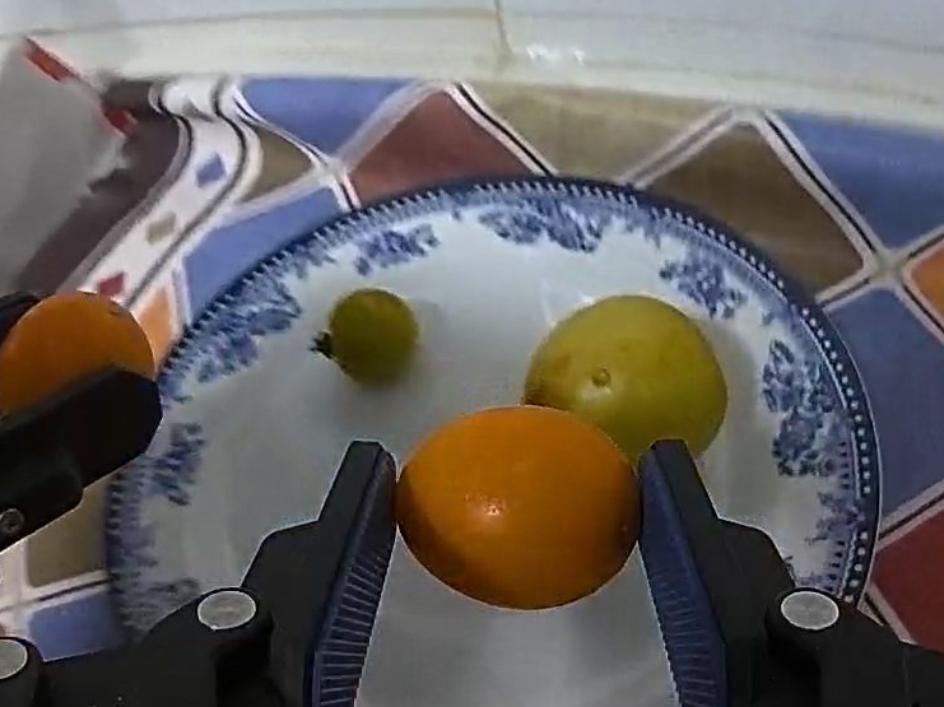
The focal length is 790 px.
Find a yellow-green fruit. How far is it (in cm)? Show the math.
Position in the image: (628, 364)
Edge pixels: (552, 328), (721, 420)
Size in the image = √((721 − 552)² + (420 − 328)²) = 192 px
Real size ≈ 4.6 cm
Distance from the camera = focal length × real size ÷ size in the image = 790 × 4.6 ÷ 192 = 18.9 cm
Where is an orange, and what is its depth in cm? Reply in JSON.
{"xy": [515, 502], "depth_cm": 10.3}
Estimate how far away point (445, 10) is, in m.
0.286
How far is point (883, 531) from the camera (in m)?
0.180
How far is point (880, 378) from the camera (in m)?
0.214
